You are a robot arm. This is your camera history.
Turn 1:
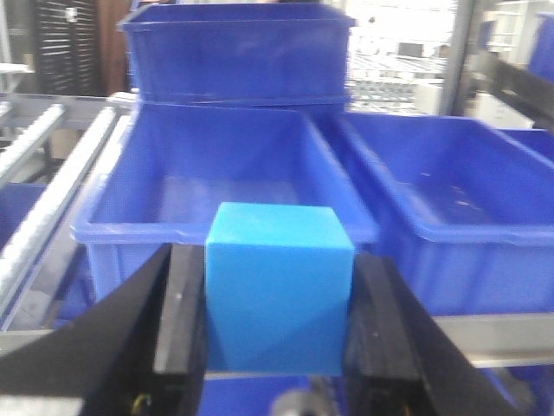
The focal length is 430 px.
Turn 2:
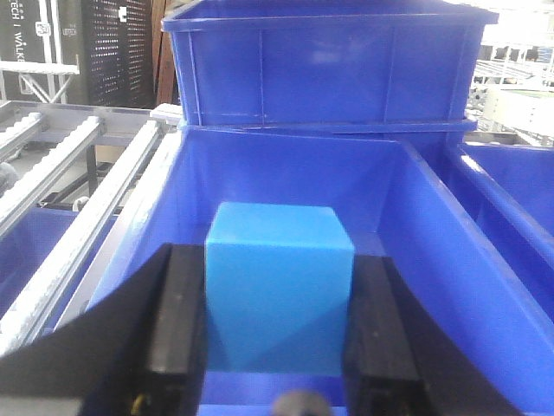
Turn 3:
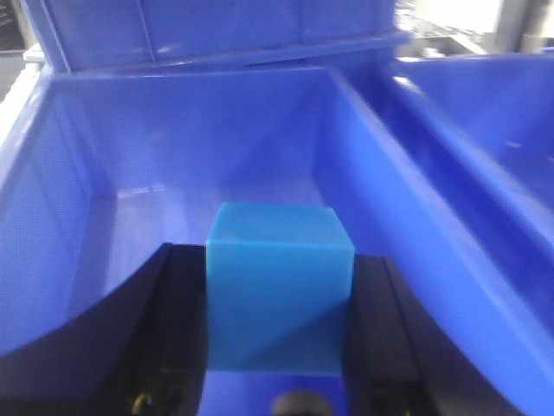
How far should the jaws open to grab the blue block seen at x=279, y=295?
1.3 inches
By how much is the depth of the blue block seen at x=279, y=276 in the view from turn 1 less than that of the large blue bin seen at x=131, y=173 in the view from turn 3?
18.1 inches
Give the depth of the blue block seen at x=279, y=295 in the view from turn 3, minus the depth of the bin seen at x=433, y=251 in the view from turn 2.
-16.2 inches
